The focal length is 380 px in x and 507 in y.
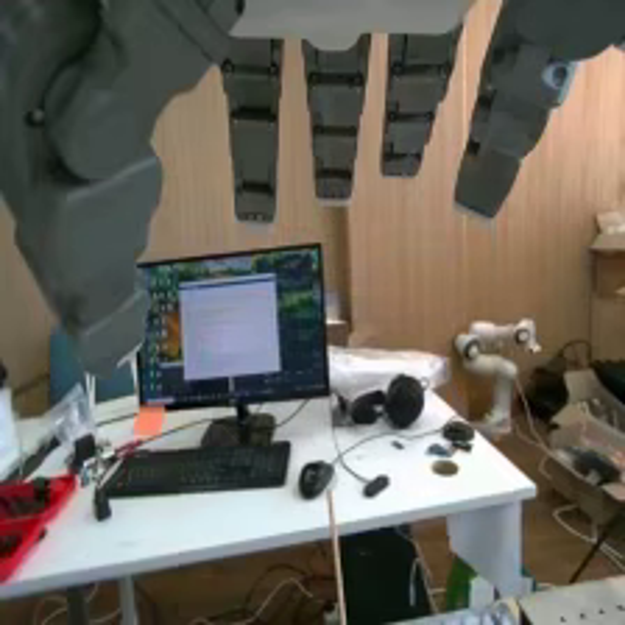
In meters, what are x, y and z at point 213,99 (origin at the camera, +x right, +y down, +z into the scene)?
(-0.711, -1.103, 2.626)

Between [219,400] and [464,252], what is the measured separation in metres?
2.20

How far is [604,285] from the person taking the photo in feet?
9.63

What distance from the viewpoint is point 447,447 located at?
0.95 metres

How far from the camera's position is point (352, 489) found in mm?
831

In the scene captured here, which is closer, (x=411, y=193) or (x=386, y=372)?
(x=386, y=372)

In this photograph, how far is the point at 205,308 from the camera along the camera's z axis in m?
1.07

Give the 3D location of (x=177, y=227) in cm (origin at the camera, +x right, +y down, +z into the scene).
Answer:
(-97.4, -44.2, 266.6)

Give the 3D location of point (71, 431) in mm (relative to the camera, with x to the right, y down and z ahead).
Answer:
(-690, 254, 1066)

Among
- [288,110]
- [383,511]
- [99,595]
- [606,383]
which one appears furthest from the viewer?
[288,110]

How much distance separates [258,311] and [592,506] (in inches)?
73.43

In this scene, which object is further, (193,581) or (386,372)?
(193,581)

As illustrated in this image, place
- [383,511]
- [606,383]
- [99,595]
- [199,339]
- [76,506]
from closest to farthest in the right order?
[383,511]
[76,506]
[199,339]
[99,595]
[606,383]

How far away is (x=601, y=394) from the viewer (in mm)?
2322

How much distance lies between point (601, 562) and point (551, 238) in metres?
1.80

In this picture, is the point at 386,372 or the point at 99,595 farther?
the point at 99,595

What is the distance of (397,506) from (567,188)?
113.64 inches

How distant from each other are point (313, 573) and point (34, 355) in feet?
7.32

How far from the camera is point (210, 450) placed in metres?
1.00

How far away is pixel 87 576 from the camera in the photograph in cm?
68.6

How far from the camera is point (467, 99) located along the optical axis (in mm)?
2654

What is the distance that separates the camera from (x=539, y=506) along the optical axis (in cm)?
204.4

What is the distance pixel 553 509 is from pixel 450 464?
1.57 meters
